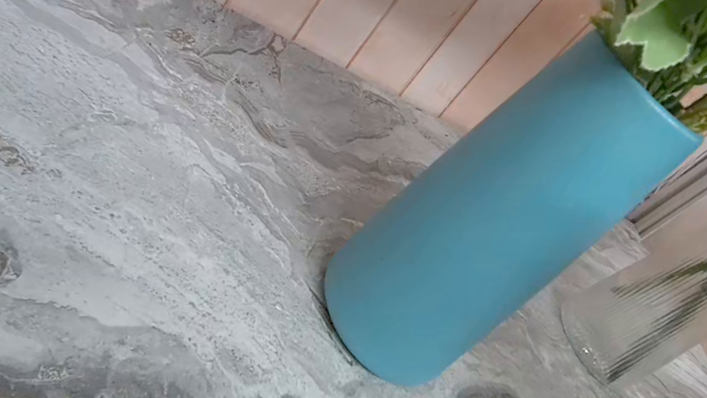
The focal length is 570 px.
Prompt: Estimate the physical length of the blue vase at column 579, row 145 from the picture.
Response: Around 0.209 meters

